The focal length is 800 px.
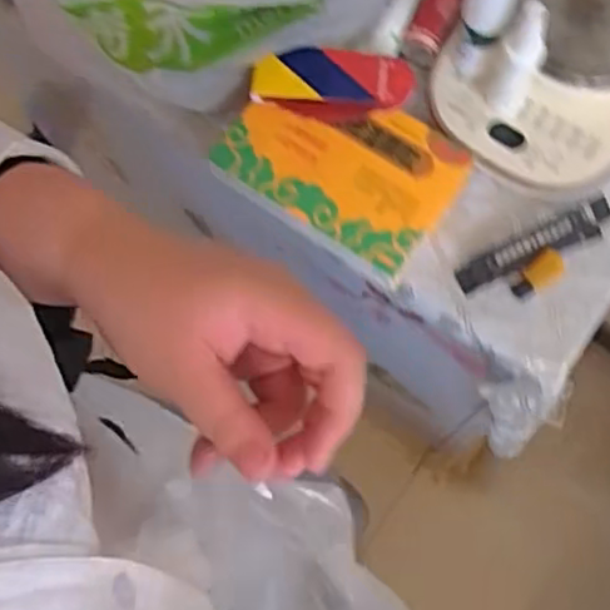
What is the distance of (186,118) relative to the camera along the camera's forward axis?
641mm

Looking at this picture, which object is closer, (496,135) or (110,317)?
(110,317)

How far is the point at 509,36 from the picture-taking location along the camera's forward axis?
54.3cm

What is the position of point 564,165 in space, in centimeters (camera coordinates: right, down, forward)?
(20.0, -10.9, 59.8)

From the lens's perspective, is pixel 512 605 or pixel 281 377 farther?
pixel 512 605

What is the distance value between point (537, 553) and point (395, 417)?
0.464 metres

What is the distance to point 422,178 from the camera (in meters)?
0.593

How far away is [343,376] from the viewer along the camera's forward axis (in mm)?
315

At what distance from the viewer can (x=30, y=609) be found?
25.4 cm

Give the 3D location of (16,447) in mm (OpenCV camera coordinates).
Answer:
(-84, 39, 251)

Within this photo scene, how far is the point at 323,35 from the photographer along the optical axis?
0.596 meters

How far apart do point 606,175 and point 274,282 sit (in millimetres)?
377

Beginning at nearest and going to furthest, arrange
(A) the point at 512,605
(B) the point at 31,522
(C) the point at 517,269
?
(B) the point at 31,522
(C) the point at 517,269
(A) the point at 512,605

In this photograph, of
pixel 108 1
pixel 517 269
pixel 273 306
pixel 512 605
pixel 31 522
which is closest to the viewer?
pixel 31 522

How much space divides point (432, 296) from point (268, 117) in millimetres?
187

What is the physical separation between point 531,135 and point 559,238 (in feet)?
0.274

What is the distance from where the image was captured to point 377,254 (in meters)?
0.578

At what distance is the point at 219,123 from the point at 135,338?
353mm

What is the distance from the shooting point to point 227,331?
1.083 ft

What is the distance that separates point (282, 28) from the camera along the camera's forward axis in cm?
56.8

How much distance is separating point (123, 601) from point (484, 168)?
1.402 ft

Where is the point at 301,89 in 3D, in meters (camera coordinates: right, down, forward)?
(-0.003, -0.168, 0.600)

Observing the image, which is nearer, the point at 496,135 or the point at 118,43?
the point at 118,43
